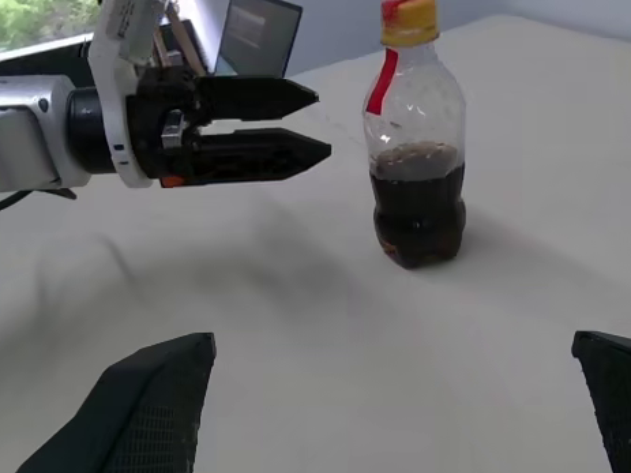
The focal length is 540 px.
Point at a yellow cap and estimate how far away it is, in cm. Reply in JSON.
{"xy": [409, 21], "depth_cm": 27.1}
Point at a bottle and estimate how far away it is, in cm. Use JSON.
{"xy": [416, 102], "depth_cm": 29.6}
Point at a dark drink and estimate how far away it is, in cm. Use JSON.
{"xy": [419, 175], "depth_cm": 31.4}
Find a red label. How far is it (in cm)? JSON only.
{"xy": [376, 100], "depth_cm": 30.2}
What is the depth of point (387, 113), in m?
0.300
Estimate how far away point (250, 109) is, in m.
0.348
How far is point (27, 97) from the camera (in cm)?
28.4
